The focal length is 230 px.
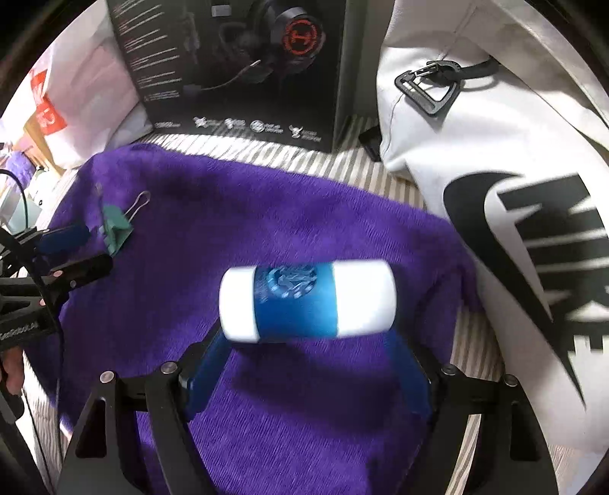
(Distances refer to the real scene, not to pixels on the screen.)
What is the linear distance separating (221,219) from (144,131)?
7.53 inches

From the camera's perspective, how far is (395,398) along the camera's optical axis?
0.104 meters

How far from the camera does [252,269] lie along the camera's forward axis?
105 mm

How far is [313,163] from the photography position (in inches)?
7.00

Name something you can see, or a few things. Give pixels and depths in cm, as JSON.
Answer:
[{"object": "blue-and-white cylinder", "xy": [307, 301], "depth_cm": 9.3}]

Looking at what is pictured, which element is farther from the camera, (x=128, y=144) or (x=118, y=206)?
(x=128, y=144)

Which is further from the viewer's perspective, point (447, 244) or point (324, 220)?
point (324, 220)

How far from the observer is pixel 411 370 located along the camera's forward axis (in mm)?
72

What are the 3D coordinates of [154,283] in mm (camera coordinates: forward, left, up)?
(130, 103, -16)

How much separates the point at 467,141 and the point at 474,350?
0.126m

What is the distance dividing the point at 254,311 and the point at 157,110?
0.236 meters

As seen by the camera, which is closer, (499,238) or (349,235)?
(499,238)

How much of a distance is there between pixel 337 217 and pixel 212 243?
0.080m

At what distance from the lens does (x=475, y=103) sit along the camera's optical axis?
72mm

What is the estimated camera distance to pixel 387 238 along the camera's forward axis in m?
0.120

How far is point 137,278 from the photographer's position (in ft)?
0.431

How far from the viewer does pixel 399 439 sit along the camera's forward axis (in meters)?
0.092

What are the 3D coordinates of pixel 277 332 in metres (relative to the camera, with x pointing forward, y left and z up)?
(0.094, 0.013, -0.031)
